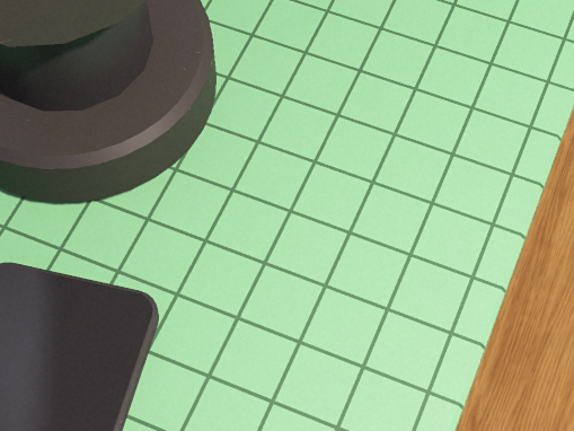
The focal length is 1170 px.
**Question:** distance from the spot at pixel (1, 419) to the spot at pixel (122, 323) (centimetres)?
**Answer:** It comes to 6.0 centimetres.

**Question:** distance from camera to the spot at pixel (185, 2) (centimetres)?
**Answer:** 52.7 centimetres or so.

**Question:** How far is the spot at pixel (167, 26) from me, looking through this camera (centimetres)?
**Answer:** Roughly 52.0 centimetres from the viewpoint.

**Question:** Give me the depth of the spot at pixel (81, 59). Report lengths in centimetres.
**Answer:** Close to 47.1 centimetres.

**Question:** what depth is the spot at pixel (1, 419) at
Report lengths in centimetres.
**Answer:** Depth: 45.6 centimetres.

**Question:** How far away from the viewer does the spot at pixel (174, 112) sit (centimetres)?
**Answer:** Estimated at 49.8 centimetres.

